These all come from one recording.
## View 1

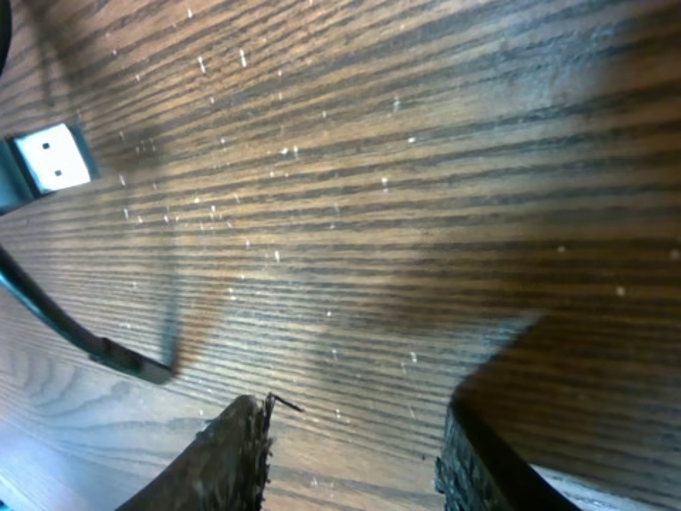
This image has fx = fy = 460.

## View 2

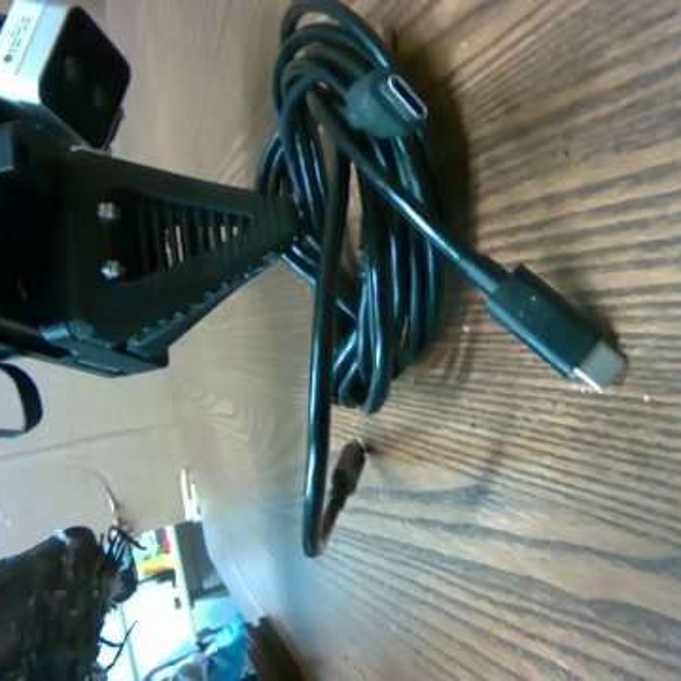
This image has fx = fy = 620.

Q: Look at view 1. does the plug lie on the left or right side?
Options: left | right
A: left
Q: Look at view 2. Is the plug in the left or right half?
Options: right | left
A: right
